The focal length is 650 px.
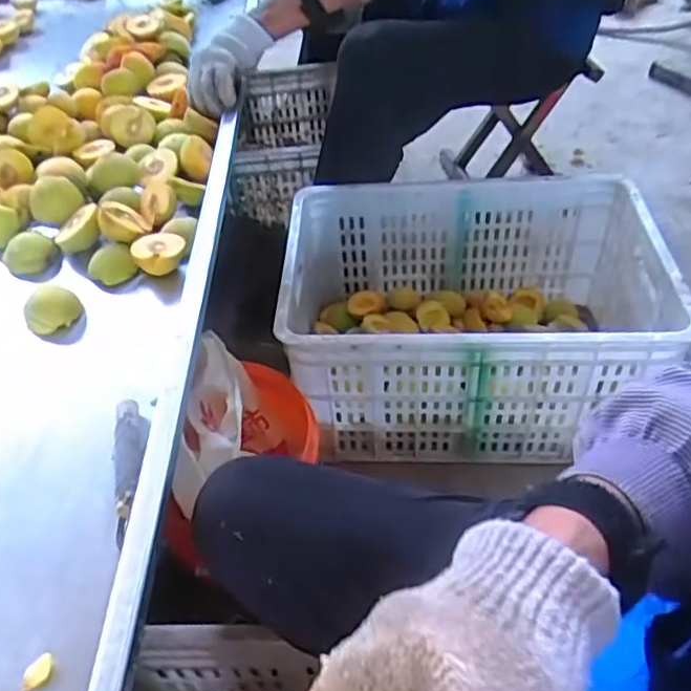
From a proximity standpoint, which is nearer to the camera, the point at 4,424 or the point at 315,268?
the point at 4,424

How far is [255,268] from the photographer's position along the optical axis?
3.872ft

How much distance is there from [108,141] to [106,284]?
10.33 inches

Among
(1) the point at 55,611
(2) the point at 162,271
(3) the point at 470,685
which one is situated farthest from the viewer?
(2) the point at 162,271

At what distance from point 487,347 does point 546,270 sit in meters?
0.391

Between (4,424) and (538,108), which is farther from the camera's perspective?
(538,108)

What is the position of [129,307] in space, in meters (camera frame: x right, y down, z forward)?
(-0.239, -0.042, 0.711)

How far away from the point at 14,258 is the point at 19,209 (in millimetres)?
70

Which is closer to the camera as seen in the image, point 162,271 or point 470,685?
point 470,685

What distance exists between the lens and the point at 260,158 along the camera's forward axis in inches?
45.11

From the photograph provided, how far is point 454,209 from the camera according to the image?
106.8 centimetres

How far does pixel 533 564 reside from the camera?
22.7 cm

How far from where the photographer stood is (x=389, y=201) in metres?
1.051

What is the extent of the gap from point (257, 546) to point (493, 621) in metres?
0.288

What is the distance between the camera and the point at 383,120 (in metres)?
1.148

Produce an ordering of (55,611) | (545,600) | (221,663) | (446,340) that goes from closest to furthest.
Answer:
(545,600)
(55,611)
(221,663)
(446,340)

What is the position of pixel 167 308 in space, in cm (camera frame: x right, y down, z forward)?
(-19.4, -4.0, 69.9)

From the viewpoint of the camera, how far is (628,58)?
172.2cm

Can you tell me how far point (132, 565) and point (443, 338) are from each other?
470 millimetres

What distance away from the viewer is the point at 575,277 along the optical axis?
1141mm

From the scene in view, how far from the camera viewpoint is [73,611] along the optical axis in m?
0.493

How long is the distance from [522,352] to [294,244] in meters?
0.371

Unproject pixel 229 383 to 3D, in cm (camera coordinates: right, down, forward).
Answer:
(-14.0, 4.4, 78.2)
